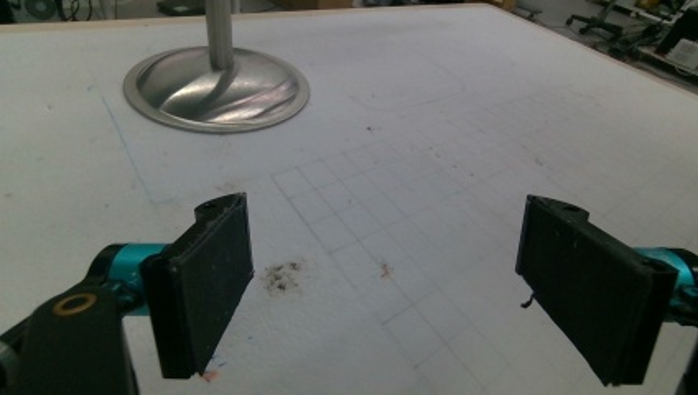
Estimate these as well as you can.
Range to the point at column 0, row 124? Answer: Somewhere near 22.9 centimetres.
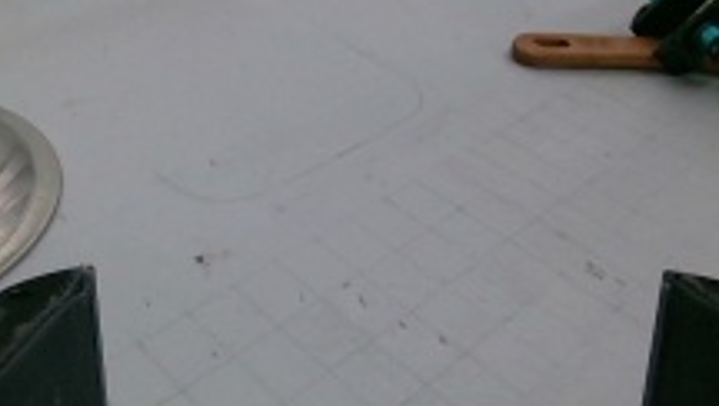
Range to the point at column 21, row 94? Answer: Somewhere near 32.8 centimetres.
